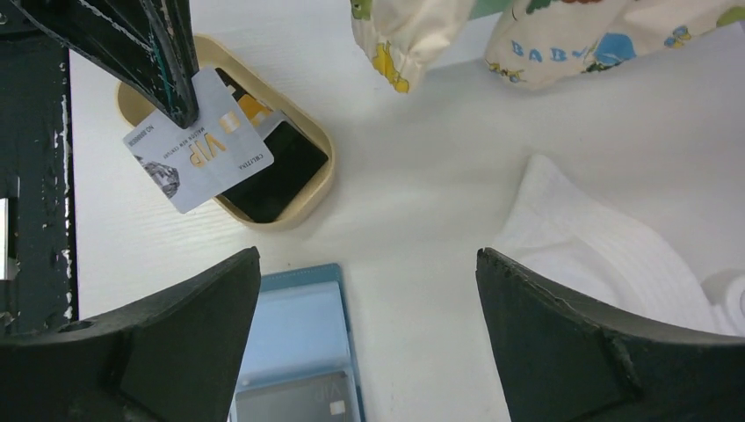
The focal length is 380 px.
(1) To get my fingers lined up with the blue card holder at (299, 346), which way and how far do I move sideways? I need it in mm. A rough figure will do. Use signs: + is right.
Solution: -55
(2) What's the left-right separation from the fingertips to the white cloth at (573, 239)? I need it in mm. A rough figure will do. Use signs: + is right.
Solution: 176
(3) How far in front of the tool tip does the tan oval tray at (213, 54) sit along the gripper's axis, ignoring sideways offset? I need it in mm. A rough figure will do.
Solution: 248
